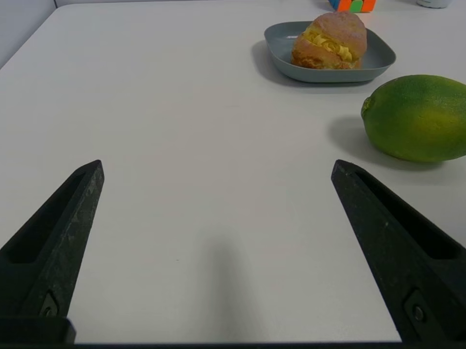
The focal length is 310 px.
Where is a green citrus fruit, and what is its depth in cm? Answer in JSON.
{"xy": [430, 118], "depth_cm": 20.8}
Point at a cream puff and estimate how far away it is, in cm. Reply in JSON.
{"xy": [329, 40], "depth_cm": 30.6}
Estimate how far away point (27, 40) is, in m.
0.449
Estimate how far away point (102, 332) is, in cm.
16.3
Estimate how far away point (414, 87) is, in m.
0.216
